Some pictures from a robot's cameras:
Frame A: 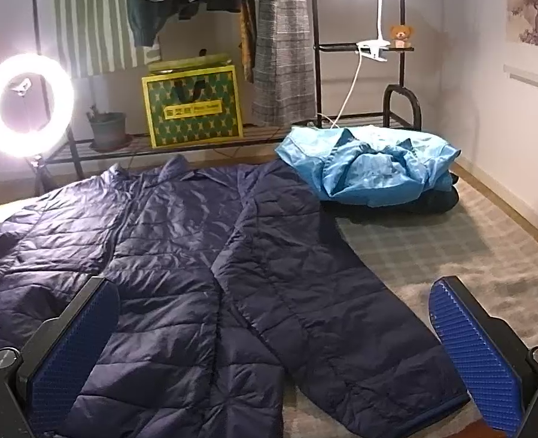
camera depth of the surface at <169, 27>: 122 centimeters
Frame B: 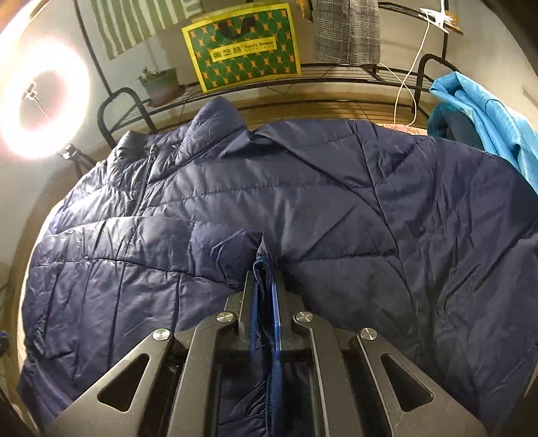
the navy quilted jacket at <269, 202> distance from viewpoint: 16 centimeters
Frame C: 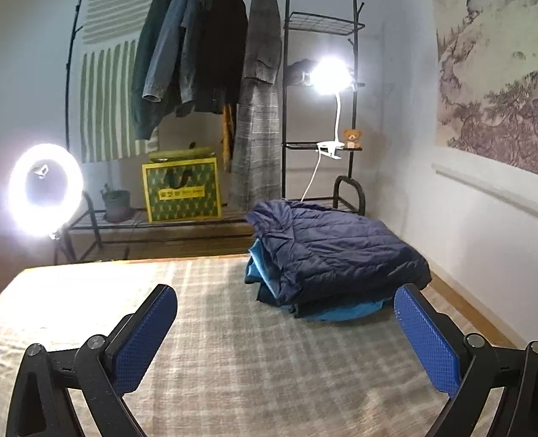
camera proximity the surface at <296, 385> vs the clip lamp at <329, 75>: The surface at <296, 385>
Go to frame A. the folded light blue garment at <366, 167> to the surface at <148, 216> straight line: 40 centimeters
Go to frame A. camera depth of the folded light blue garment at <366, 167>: 59 centimeters
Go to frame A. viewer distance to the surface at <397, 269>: 51 centimeters
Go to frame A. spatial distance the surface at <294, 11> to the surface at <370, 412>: 109 centimeters
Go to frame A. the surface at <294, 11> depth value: 101 centimeters
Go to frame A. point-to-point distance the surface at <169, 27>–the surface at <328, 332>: 126 centimeters
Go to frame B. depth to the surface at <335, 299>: 12 centimeters
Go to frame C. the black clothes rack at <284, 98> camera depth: 107 centimeters
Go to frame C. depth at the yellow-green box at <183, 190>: 107 centimeters
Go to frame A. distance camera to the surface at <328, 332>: 38 centimeters
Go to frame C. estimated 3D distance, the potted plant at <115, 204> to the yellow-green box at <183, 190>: 37 centimeters
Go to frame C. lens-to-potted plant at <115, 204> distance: 109 centimeters
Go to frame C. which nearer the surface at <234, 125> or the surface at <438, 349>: The surface at <438, 349>
